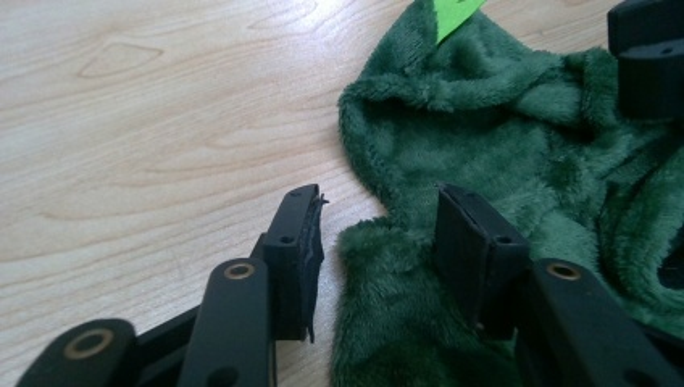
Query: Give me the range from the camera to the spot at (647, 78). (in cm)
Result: 11.2
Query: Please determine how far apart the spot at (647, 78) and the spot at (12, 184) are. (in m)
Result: 0.206
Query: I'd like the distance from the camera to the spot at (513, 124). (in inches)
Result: 5.3
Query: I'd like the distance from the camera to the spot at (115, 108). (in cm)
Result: 12.7
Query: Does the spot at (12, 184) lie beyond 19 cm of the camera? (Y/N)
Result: N.
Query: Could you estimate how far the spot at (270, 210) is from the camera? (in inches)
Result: 4.7
